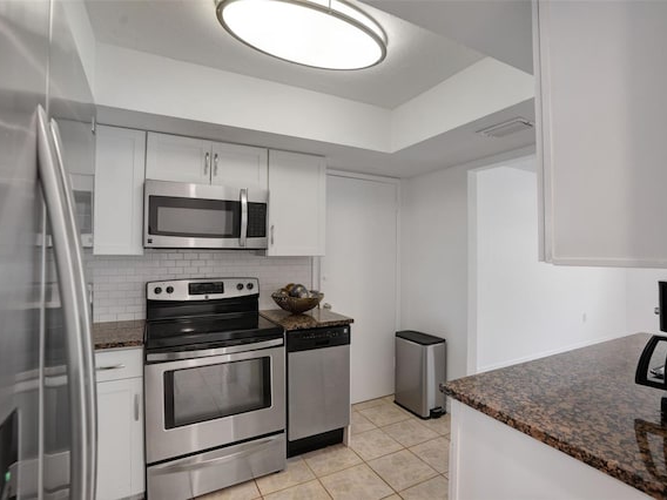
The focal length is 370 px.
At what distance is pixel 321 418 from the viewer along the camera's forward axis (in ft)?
8.49

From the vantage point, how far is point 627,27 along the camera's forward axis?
2.84ft

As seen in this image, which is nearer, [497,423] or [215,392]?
[497,423]

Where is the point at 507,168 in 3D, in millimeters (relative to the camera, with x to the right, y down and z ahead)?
(1778, -831, 3665)

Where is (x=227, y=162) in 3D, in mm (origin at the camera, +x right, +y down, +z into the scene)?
(-747, -618, 2602)

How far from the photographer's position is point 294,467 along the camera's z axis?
2.46 meters

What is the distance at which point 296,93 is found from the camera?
2.46 metres

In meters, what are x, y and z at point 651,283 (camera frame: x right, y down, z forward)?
(4.50, 0.47, 5.04)

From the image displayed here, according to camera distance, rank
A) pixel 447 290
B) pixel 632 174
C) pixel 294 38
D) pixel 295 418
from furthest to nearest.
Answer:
pixel 447 290
pixel 295 418
pixel 294 38
pixel 632 174

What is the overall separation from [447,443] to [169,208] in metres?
2.61

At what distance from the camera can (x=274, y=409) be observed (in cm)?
239

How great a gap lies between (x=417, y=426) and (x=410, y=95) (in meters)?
2.59

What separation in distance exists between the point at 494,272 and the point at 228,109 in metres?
2.77

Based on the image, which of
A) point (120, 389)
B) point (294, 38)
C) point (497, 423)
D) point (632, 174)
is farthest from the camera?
point (120, 389)

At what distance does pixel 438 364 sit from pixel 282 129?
2.34 meters

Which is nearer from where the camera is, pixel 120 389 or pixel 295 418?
pixel 120 389

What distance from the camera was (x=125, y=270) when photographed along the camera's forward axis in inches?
102

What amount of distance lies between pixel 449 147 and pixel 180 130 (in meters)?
1.87

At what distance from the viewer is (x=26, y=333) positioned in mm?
531

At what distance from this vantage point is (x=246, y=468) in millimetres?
2283

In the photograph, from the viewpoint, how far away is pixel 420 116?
2.53m

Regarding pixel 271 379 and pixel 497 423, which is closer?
pixel 497 423

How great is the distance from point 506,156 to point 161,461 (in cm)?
310
